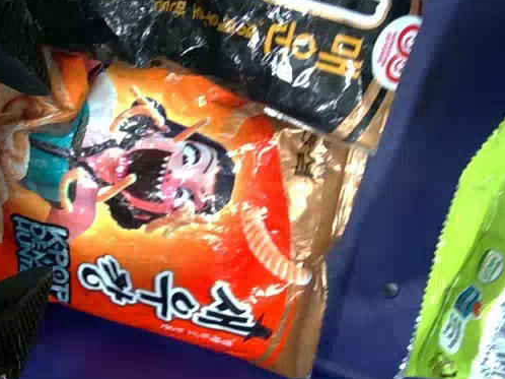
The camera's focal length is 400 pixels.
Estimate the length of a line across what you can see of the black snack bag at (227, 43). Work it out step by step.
Physical size ≈ 14.7 cm
Endpoints: (50, 43), (412, 43)
Size in pixels = 412 − 50 = 362 px
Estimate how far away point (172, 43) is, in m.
0.158
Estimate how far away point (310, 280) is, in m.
0.194
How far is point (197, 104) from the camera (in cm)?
18.1
